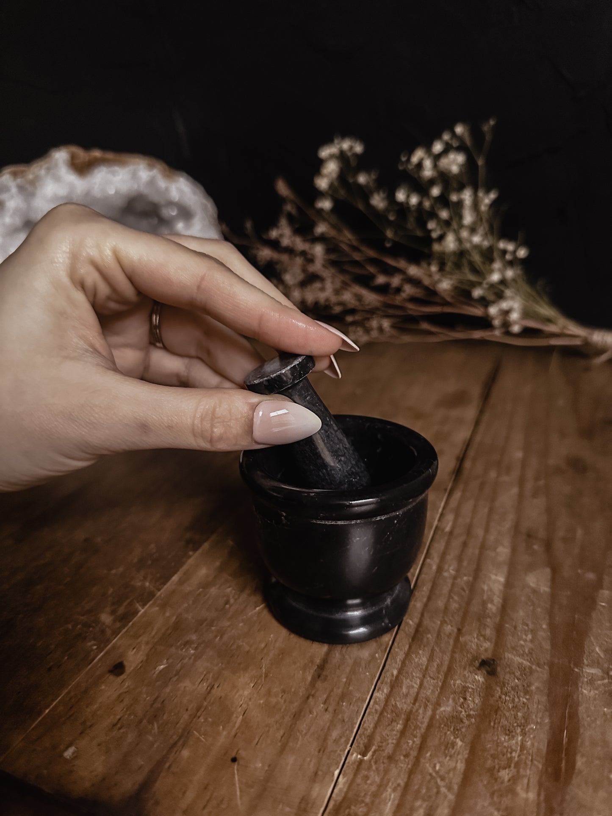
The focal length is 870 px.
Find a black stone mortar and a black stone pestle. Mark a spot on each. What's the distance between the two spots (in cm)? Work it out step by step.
Black stone mortar: pixel (343, 533), depth ≈ 26.0 cm
Black stone pestle: pixel (324, 445), depth ≈ 28.1 cm
Difference in the image plane ≈ 2.6 cm
Depth difference = 28.1 - 26.0 = 2.1 cm
Straight-line distance = sqrt(difference in the image plane^2 + depth difference^2) = sqrt(2.6^2 + 2.1^2) = 3.3 cm
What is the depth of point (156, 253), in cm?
28.8
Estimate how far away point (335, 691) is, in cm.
26.0
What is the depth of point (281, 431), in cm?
26.7
